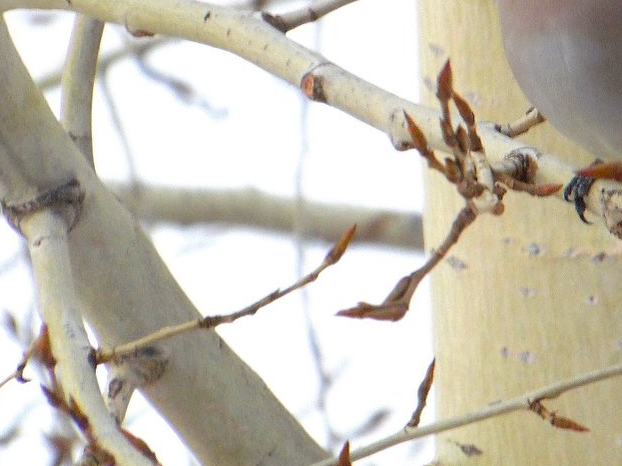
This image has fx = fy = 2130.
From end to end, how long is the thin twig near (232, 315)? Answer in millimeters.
About 95 millimeters, I think.
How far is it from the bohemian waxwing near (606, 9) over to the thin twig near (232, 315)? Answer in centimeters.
That's roughly 20.9 centimeters.
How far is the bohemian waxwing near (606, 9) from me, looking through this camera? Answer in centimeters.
Looks like 82.9 centimeters.
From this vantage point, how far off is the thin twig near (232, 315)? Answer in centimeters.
70.7 centimeters.
